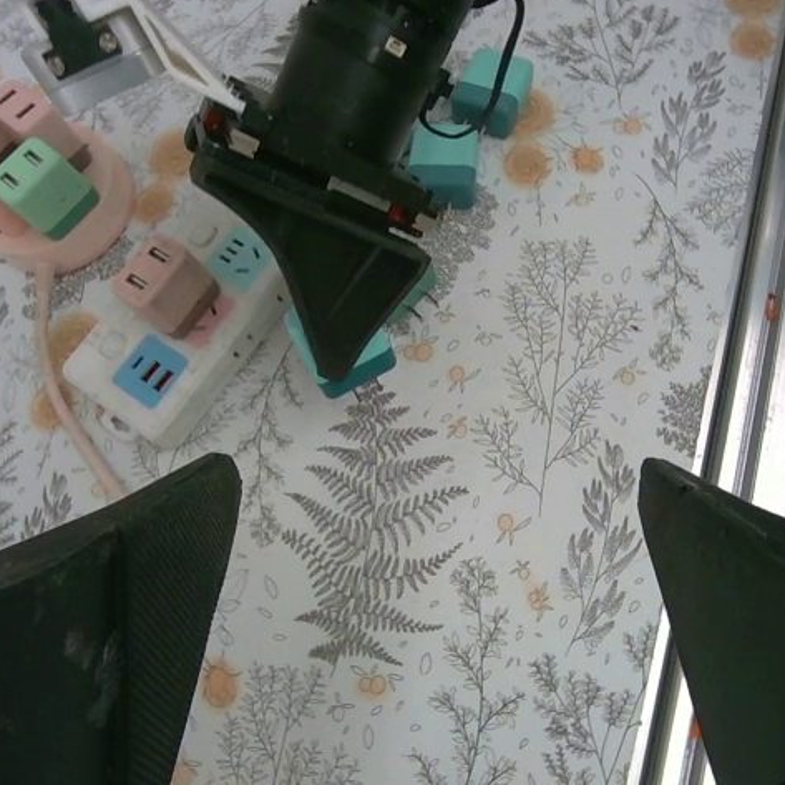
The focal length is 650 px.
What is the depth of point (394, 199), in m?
0.257
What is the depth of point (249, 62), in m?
0.466
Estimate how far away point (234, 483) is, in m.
0.149
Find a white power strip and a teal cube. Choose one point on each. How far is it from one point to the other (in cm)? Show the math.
White power strip: pixel (155, 382), depth: about 36.3 cm
Teal cube: pixel (442, 163), depth: about 39.1 cm
Difference across the image: about 20.9 cm
Depth difference = 39.1 - 36.3 = 2.8 cm
Total distance = sqrt(difference across the image^2 + depth difference^2) = sqrt(20.9^2 + 2.8^2) = 21.1 cm
